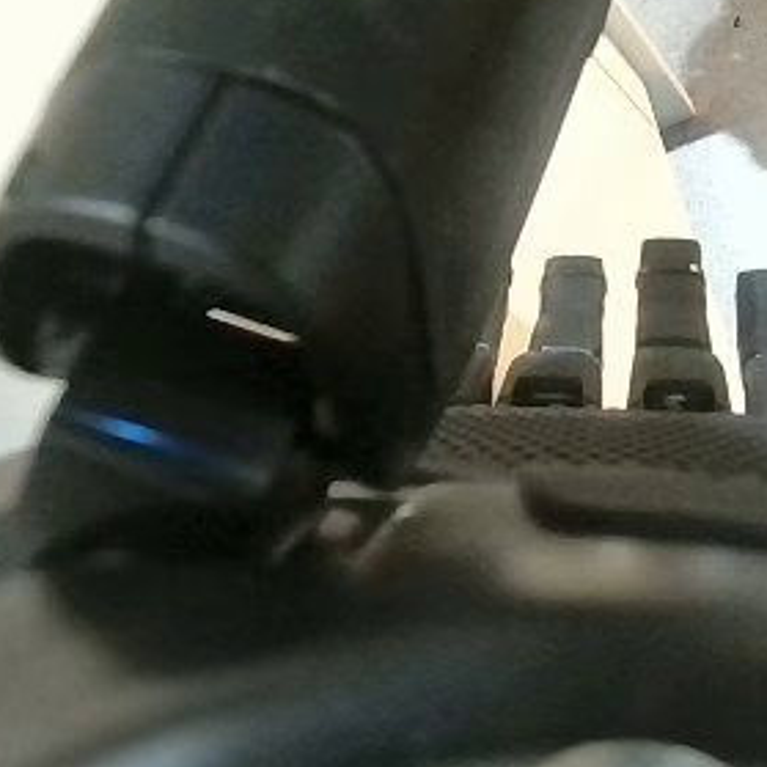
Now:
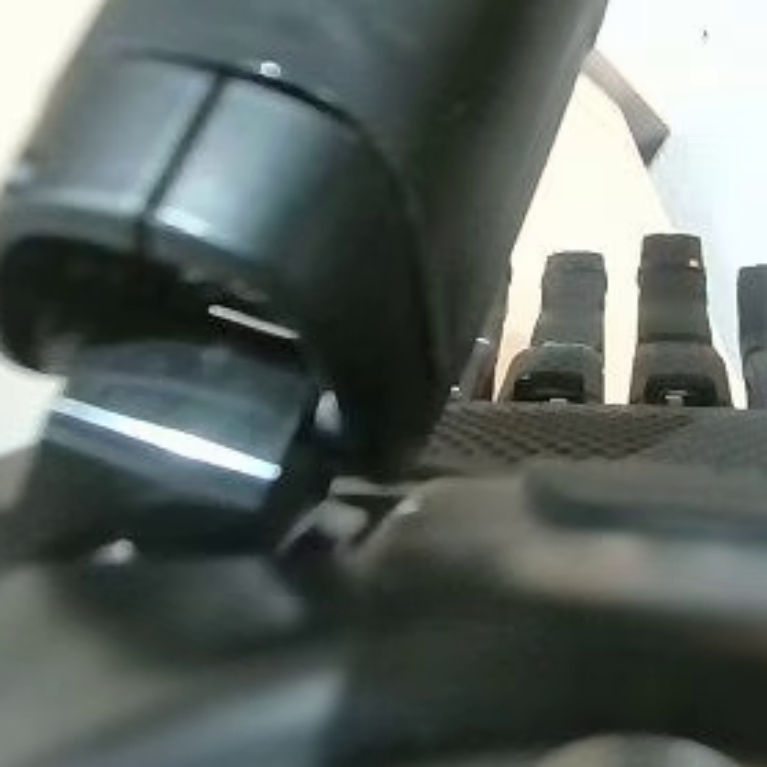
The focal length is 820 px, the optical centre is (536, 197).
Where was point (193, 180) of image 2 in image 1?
moved
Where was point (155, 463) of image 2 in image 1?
moved
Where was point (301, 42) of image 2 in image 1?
moved
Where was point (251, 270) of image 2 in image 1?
on the gripper
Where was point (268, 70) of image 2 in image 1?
moved
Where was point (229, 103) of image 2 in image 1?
moved
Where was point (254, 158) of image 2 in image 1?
moved
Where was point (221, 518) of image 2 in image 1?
on the gripper
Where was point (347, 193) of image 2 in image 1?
on the gripper
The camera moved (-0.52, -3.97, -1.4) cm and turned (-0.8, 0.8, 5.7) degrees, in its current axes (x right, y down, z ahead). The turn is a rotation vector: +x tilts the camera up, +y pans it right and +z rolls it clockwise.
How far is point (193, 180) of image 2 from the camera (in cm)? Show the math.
Match in image 1: it moved, so can't triangulate
Estimated depth ~ 4.5 cm
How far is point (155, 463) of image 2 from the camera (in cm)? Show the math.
Match in image 1: it moved, so can't triangulate
Estimated depth ~ 4.9 cm
